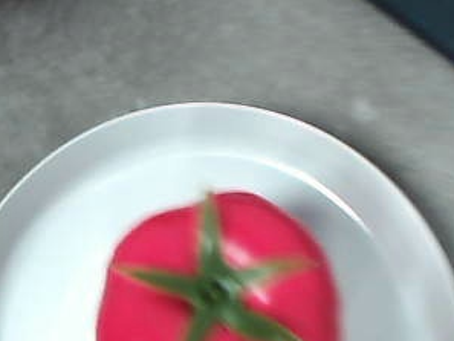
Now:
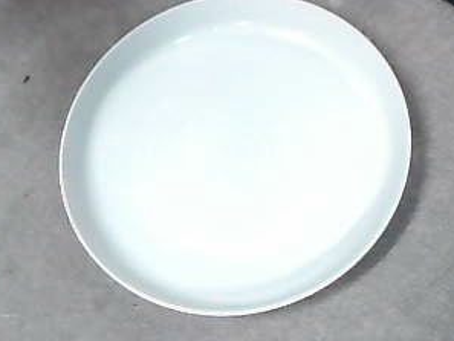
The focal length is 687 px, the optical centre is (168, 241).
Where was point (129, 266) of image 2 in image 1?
out of view
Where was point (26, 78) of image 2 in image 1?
out of view
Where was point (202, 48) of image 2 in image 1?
[161, 173]
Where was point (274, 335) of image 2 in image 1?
out of view
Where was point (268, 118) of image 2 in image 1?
hidden
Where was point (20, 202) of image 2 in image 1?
out of view
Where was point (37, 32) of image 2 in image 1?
out of view
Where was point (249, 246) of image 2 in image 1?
out of view
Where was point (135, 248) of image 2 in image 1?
out of view
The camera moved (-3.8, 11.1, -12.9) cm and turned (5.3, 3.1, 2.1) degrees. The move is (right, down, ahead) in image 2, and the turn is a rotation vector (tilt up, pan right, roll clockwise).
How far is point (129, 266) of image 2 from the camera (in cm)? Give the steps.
In image 1: out of view, so can't triangulate
Estimated depth ≈ 36.6 cm
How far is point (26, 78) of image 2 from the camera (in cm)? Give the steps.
In image 1: out of view, so can't triangulate
Estimated depth ≈ 42.6 cm
